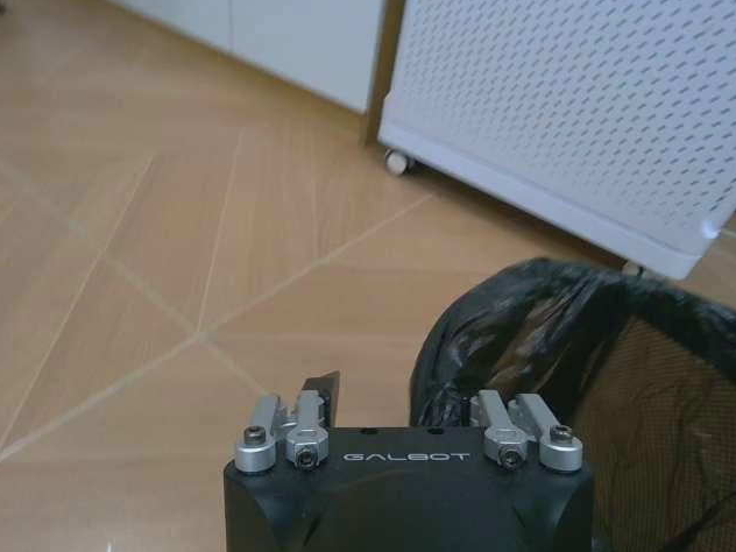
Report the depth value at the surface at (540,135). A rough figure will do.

0.68 m.

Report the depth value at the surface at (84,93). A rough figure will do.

0.95 m.

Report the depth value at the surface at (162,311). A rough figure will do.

0.54 m.

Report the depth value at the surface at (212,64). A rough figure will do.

1.18 m.

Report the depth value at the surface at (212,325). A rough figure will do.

0.53 m.

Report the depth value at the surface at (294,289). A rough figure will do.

0.60 m.

